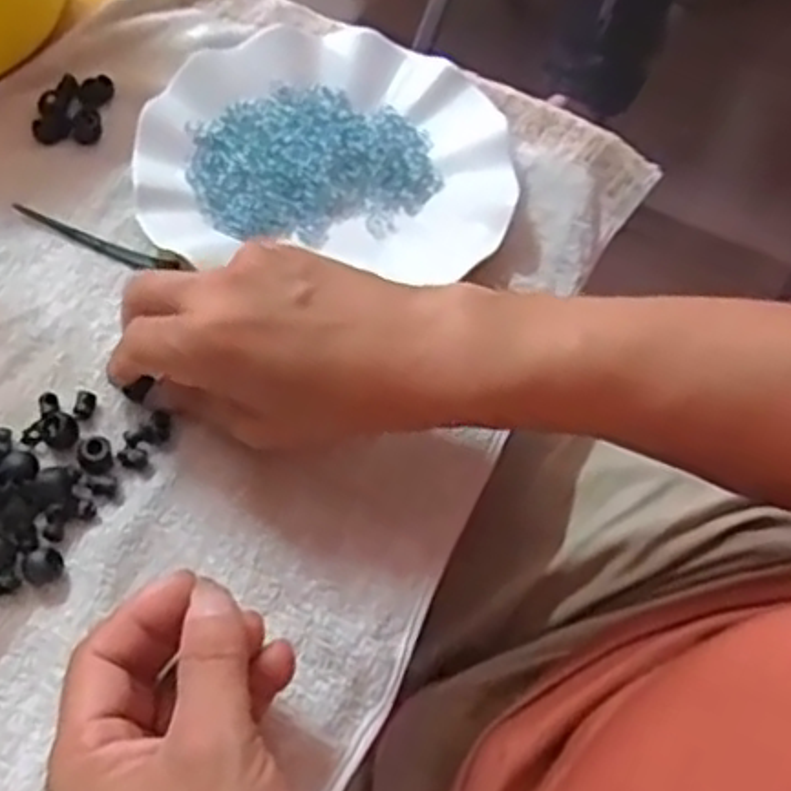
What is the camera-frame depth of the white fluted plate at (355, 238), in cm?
52.5
